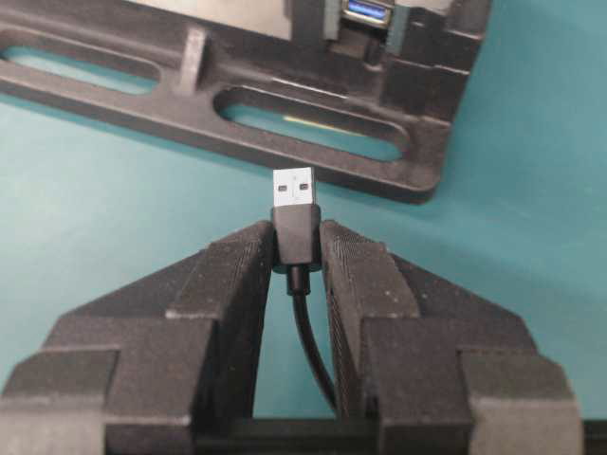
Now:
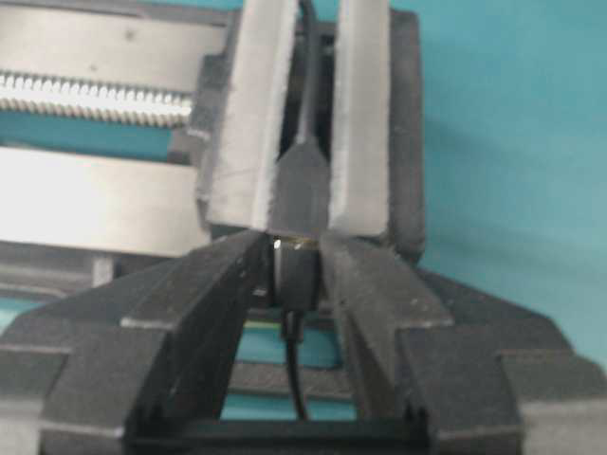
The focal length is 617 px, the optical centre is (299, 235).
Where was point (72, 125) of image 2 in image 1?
out of view
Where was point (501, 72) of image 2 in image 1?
out of view
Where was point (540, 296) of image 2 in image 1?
[601, 148]
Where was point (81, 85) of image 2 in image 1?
out of view
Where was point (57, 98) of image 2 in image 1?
out of view
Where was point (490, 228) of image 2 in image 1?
[563, 88]
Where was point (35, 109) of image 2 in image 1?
out of view
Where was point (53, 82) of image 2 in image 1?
out of view
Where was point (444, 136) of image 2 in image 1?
[533, 11]
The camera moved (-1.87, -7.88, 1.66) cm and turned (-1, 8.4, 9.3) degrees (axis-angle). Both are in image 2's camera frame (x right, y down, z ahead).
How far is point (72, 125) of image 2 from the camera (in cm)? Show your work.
In image 1: out of view, so can't triangulate
Depth by eye ≈ 25.9 cm
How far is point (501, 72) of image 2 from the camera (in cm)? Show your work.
In image 1: out of view, so can't triangulate
Depth by eye ≈ 31.2 cm
